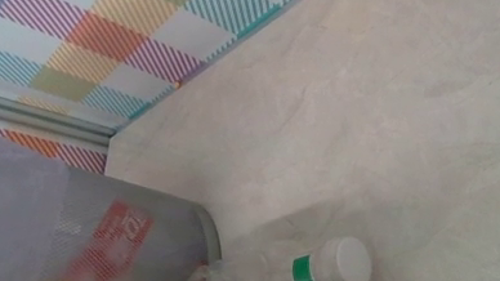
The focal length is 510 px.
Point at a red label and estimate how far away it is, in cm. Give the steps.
Pixel: (107, 258)
Edges: (91, 240), (129, 266)
Size in the image = √((129 - 91)² + (266 - 240)²) = 46 px
True size ≈ 4.5 cm
Depth = focal length · true size / size in the image = 510 · 4.5 / 46 = 49.9 cm
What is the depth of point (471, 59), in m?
0.384
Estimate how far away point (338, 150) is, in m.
0.465
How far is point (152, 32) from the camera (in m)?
0.697
